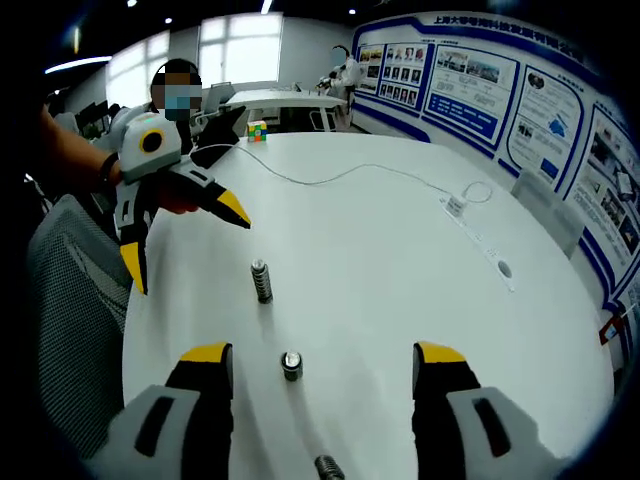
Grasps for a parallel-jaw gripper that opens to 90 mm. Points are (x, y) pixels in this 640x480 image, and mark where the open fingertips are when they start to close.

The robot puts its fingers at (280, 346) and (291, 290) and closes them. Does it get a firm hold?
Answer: No

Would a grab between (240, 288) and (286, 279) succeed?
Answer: Yes

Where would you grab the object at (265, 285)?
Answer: [[244, 281], [281, 285]]

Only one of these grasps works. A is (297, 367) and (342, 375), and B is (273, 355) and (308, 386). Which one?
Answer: B

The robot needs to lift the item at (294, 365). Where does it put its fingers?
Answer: [[270, 370], [315, 364]]

